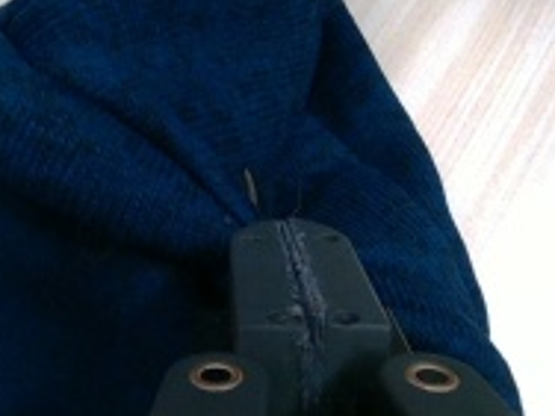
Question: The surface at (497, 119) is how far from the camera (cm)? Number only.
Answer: 22.1

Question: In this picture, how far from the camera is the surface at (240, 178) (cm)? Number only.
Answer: 13.4

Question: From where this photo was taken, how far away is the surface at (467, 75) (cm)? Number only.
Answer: 22.7

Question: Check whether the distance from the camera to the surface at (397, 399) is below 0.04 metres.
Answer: Nope.

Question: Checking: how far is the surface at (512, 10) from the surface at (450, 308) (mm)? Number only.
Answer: 153

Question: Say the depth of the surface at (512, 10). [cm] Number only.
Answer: 24.3

